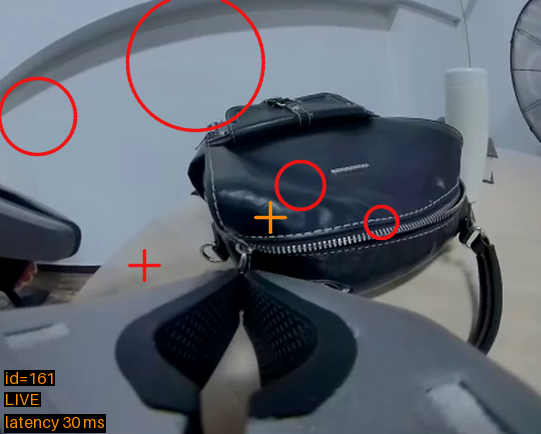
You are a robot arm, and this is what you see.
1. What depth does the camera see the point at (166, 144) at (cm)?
Depth: 80.7 centimetres.
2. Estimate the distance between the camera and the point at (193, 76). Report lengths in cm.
69.1 centimetres, roughly.
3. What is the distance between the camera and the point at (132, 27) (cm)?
Depth: 49.1 centimetres.
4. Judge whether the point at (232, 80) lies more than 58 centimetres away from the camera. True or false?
True.
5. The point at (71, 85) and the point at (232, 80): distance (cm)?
About 87.3 centimetres apart.
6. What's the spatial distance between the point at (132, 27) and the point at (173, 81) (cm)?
Roughly 36.9 centimetres in a straight line.
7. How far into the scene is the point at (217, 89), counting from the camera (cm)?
About 74.5 centimetres.
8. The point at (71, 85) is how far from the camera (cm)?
About 52.1 centimetres from the camera.
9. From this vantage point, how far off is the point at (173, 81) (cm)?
Approximately 67.8 centimetres.
